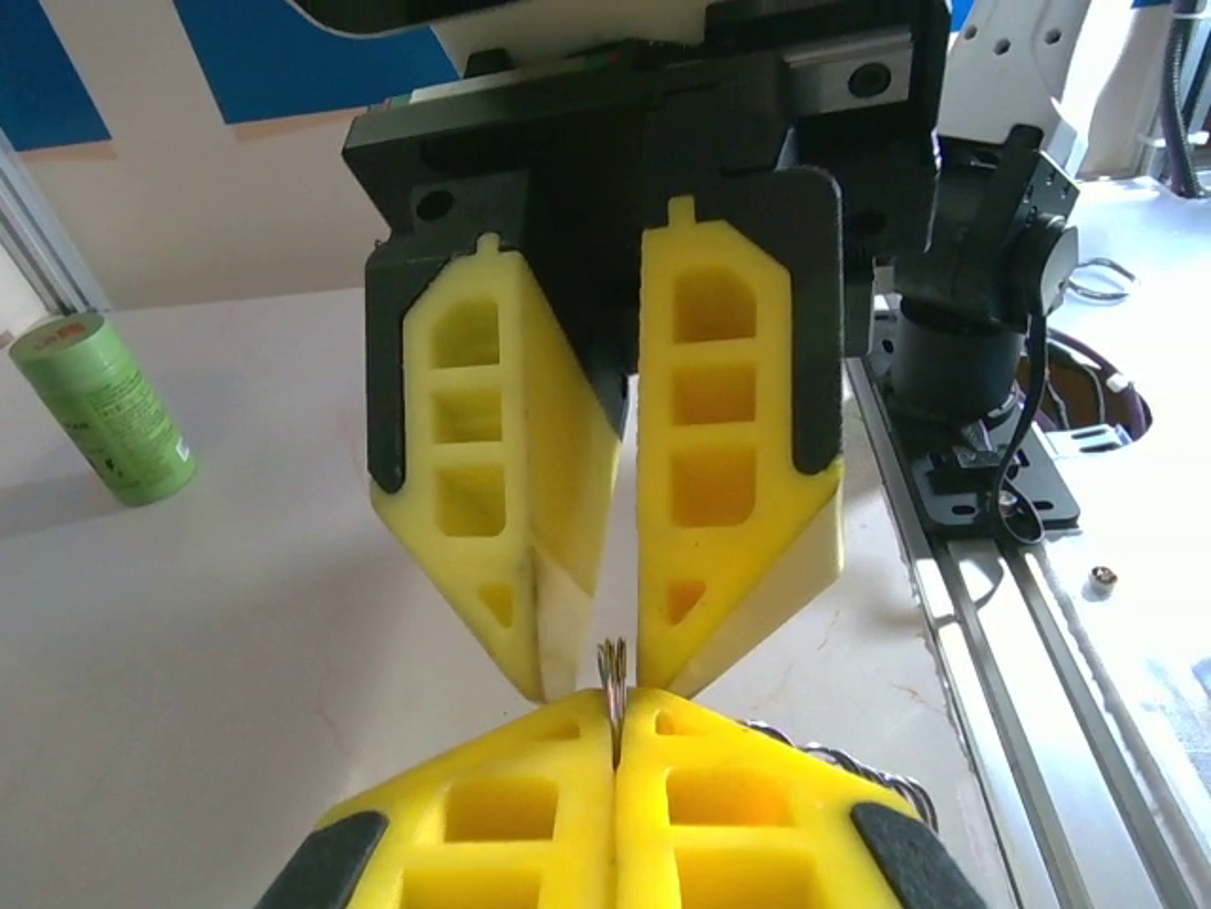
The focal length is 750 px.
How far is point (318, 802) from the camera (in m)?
0.29
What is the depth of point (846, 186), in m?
0.12
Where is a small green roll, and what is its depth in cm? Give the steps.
Location: (106, 408)
Edge pixels: (47, 320), (164, 496)
Size in pixels = √((164 − 47)² + (496 − 320)²) = 211 px
True size ≈ 11.6 cm
Depth = focal length × true size ÷ size in pixels = 750 × 11.6 ÷ 211 = 41.2 cm
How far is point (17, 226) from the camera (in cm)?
69.7
